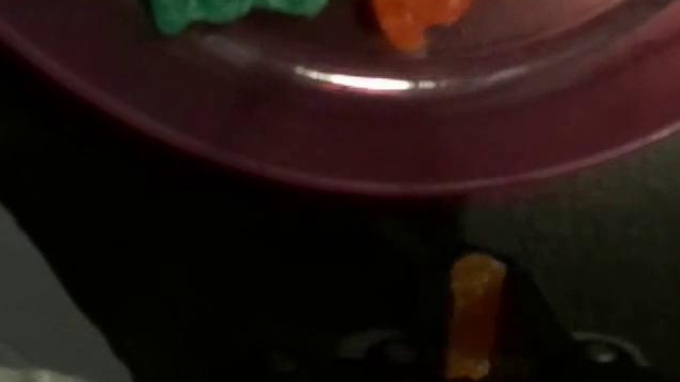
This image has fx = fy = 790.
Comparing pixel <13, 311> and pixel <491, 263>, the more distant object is pixel <491, 263>.
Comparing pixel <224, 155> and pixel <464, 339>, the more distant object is pixel <464, 339>.
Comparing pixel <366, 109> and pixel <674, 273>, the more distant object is pixel <674, 273>.
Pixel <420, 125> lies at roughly 14 cm from the camera.
